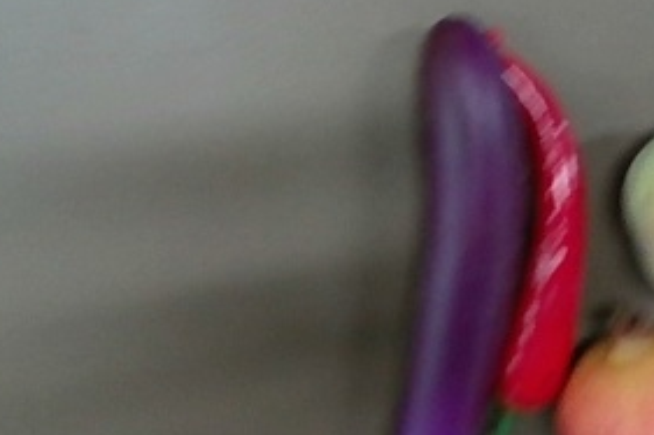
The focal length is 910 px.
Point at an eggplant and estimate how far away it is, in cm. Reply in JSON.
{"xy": [473, 140], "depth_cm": 35.3}
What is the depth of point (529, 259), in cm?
37.4
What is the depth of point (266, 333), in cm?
38.4
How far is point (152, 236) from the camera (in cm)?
37.1
